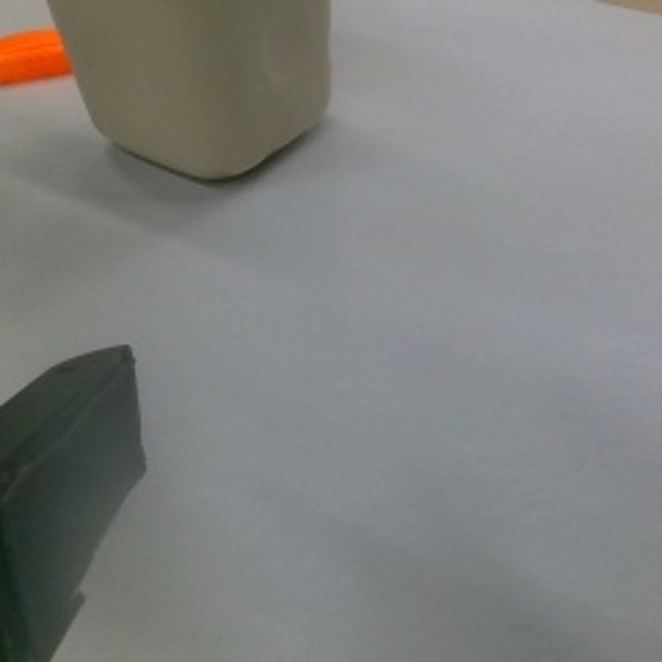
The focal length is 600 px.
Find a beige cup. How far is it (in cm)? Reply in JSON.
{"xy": [199, 73], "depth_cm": 19.5}
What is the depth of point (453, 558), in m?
0.135
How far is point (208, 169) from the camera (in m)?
0.221
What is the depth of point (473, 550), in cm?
13.6
